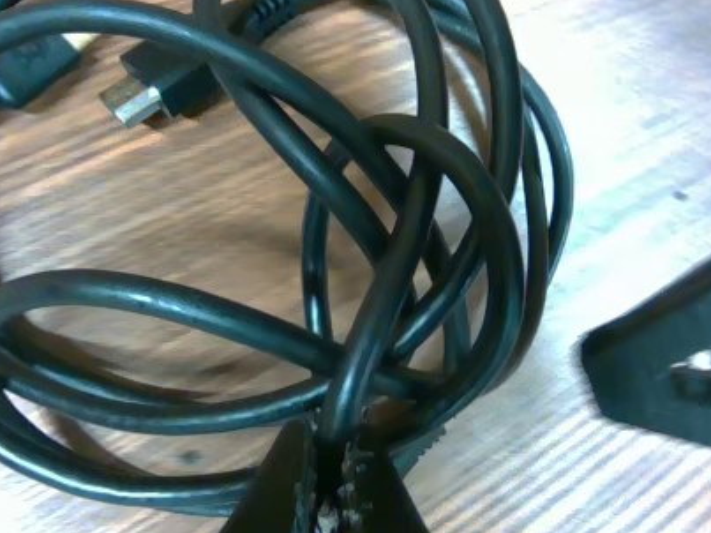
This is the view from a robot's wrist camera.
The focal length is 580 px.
The point at [145, 493] is at a depth of 12 centimetres.
The distance from the camera to the point at [187, 401] comes out to 14 centimetres.
Of the point at [614, 179] and the point at [202, 454], nearest the camera position is the point at [202, 454].
